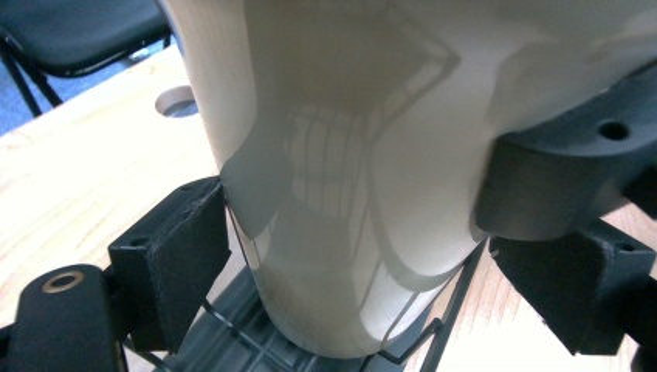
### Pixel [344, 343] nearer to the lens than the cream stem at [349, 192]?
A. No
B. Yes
A. No

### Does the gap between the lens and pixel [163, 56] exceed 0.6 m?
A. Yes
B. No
B. No

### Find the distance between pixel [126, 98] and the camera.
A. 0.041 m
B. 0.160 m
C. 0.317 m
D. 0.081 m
C. 0.317 m

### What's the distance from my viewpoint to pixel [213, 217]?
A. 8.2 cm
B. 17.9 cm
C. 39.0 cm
A. 8.2 cm

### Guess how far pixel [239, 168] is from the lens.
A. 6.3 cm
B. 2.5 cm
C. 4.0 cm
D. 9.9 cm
A. 6.3 cm

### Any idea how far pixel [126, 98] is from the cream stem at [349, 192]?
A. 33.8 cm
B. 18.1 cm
A. 33.8 cm

